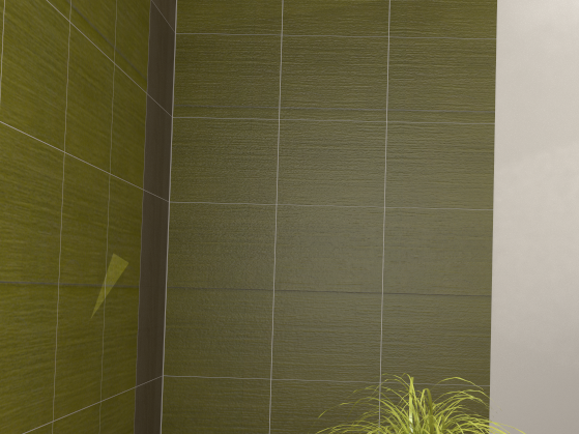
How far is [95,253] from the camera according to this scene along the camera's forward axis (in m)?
3.28

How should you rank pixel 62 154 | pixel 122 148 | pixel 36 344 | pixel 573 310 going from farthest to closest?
1. pixel 573 310
2. pixel 122 148
3. pixel 62 154
4. pixel 36 344

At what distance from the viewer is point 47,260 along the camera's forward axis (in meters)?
2.78

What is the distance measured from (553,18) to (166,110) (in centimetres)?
191

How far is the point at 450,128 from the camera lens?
4413mm

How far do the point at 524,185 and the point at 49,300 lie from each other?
96.6 inches

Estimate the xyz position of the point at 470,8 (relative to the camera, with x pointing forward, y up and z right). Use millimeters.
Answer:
(4451, 1009, 879)

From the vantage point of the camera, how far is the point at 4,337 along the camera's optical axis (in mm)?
2463

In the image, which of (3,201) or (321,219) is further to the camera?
(321,219)

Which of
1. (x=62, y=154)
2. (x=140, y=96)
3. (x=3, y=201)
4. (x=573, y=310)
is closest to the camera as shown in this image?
(x=3, y=201)

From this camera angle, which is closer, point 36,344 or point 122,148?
point 36,344

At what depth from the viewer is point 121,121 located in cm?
359

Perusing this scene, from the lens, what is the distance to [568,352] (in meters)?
4.28

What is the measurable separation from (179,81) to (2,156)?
85.6 inches

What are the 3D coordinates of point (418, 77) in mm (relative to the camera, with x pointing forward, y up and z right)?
(4444, 676, 627)

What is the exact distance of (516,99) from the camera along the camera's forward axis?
4401 millimetres

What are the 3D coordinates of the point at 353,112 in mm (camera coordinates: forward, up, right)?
(4453, 506, 312)

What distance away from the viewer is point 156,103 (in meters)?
4.19

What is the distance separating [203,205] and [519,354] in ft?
5.49

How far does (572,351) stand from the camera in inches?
169

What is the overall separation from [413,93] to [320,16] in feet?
1.95

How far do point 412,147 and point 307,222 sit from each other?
62 cm

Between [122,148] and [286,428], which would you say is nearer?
[122,148]
